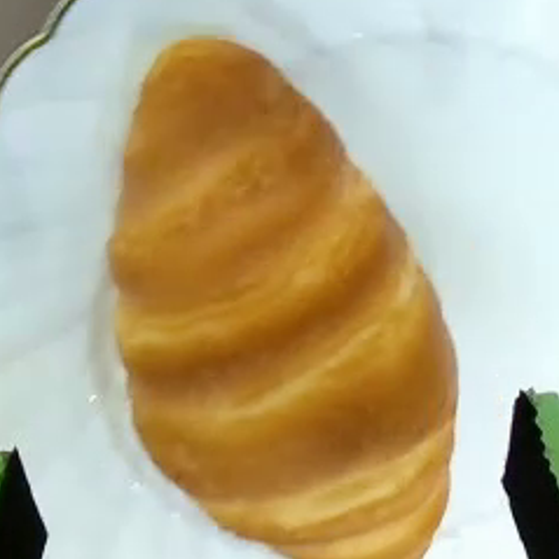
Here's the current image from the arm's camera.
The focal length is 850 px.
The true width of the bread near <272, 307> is 2.6 in.
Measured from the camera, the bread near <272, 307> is 5.9 in away.
